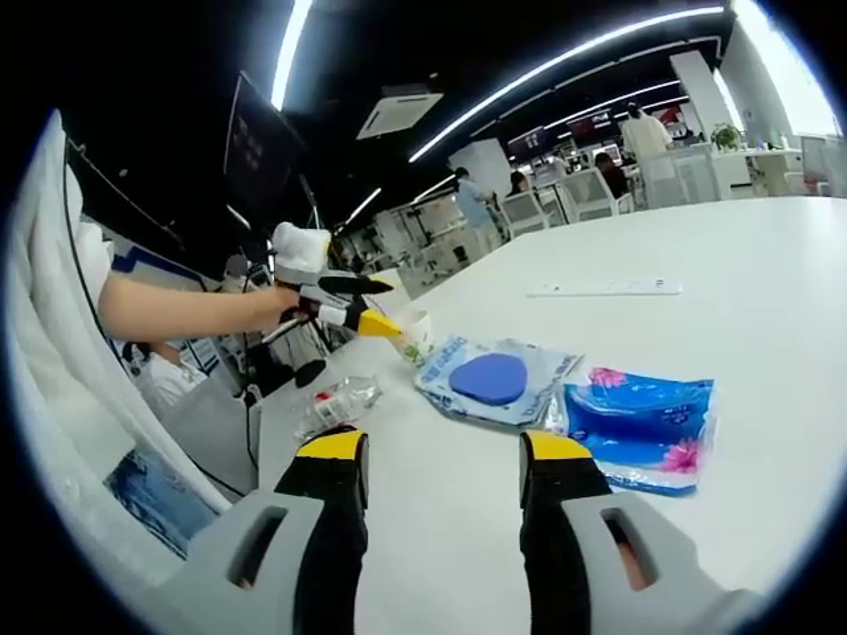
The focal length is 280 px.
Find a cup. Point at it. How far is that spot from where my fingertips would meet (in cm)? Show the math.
Where the fingertips would meet: pixel (461, 422), depth ~ 12.8 cm
Cup: pixel (416, 344), depth ~ 39.6 cm
Ahead = object depth - fingertip depth = 39.6 - 12.8 = 26.8 cm
Right of the fingertips ~ -4.2 cm
Down from the fingertips ~ -0.4 cm
Total distance = sqrt(ahead**2 + right**2 + down**2) = sqrt(26.8**2 + (-4.2)**2 + (-0.4)**2) = 27.1 cm
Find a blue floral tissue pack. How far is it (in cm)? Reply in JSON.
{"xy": [645, 429], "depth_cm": 14.8}
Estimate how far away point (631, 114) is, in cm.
154.8
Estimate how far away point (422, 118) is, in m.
3.539
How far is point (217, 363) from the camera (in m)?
3.193
